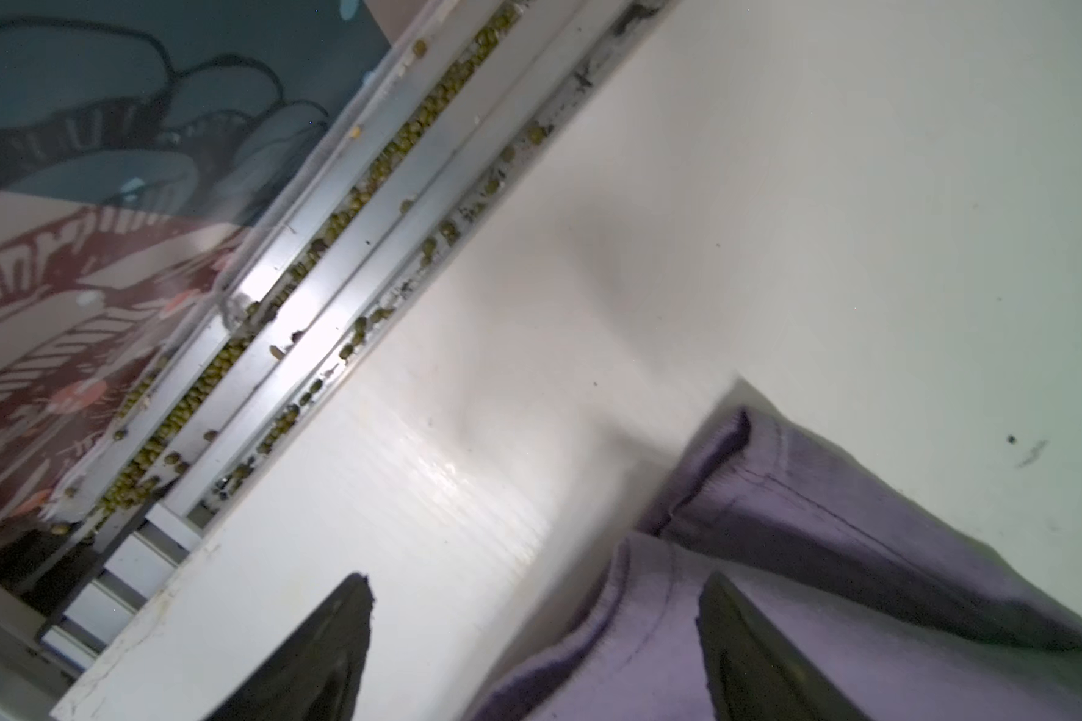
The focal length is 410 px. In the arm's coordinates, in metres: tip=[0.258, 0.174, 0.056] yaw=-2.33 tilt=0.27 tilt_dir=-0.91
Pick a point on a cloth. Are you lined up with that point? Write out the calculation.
Cloth: at (931, 634)
Going straight down, the gripper lands at: (522, 482)
Gap right in the image ≈ 0.139 m
Gap up in the image ≈ -0.046 m
Image right, in the arm's axes = (cos(yaw), sin(yaw)) = (cos(-2.33), sin(-2.33)) = (-0.688, -0.725)
Image up, in the arm's axes = (-sin(yaw), cos(yaw)) = (0.725, -0.688)
Move = gap right × image right + gap up × image up = 0.139 × (-0.688, -0.725) + (-0.046) × (0.725, -0.688) = (-0.129, -0.069) m
Goal = tip + move = (0.258, 0.174) + (-0.129, -0.069) = (0.129, 0.105) m
Length of the move = √((-0.129)² + (-0.069)²) = 0.146 m
Lined up (within 0.02 m)? 0.146 ≥ 0.02, so no
